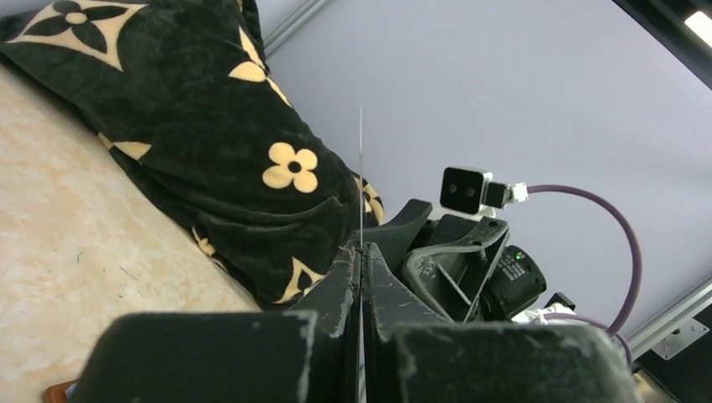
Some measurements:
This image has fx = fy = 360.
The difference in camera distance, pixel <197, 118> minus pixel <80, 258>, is 175mm.
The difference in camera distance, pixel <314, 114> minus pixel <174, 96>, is 331mm.
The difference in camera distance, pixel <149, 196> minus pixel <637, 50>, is -191mm.
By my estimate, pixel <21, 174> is 398mm from the camera.
